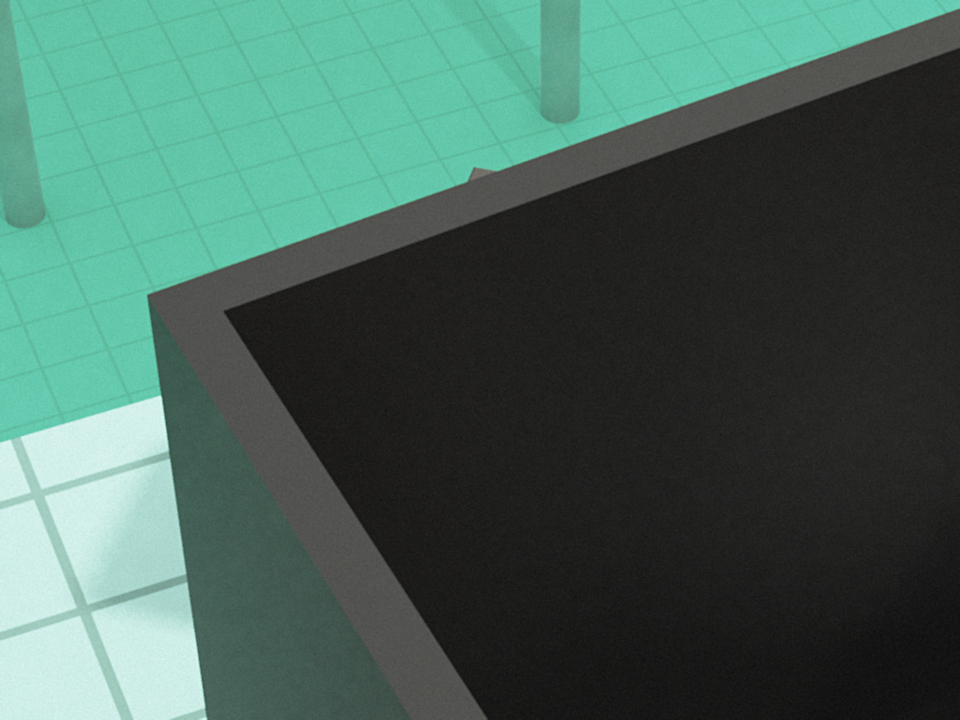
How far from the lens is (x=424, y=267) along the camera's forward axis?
51.7cm

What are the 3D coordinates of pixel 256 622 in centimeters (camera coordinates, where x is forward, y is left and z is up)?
(51.3, 4.1, -4.8)

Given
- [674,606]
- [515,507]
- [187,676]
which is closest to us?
[515,507]

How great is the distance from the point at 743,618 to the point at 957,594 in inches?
2.63

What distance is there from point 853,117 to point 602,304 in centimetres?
6.1

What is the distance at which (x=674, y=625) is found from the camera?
2.072 ft

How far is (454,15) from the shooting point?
2.060 metres

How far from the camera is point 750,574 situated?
0.633m

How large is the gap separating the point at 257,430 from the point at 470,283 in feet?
0.213

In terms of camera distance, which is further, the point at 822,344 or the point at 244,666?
the point at 822,344

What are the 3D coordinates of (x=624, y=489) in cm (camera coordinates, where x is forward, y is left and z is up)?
(59.0, -3.0, -2.7)

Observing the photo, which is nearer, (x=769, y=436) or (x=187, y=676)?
(x=769, y=436)

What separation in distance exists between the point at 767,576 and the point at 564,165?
0.148 m

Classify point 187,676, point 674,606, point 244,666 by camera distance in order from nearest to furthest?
point 244,666 → point 674,606 → point 187,676

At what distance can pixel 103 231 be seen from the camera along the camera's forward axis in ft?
6.235

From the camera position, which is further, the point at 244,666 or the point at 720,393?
the point at 720,393

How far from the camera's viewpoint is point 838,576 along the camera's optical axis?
650mm

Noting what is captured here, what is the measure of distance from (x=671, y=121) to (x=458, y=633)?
0.127m

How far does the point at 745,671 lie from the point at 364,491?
0.475 ft

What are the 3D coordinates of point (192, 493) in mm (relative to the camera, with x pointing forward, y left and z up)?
(526, 54, -25)

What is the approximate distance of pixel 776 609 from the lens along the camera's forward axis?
2.123ft

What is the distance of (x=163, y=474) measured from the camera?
0.772m

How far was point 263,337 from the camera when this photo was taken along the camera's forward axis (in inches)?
20.05
